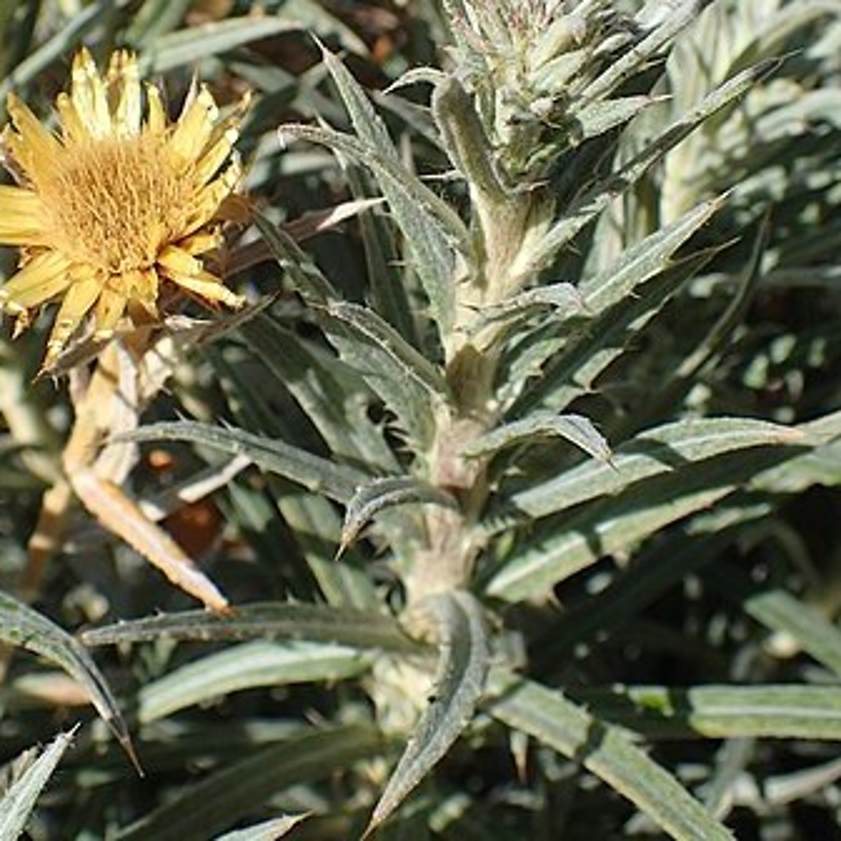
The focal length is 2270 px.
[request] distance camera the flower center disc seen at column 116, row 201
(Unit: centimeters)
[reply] 26.0 centimeters
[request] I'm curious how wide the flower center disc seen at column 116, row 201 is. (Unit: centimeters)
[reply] 1.7 centimeters
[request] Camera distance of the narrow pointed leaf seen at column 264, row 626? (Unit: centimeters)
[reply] 27.1 centimeters
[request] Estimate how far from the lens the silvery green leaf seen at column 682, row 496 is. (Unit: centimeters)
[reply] 28.1 centimeters
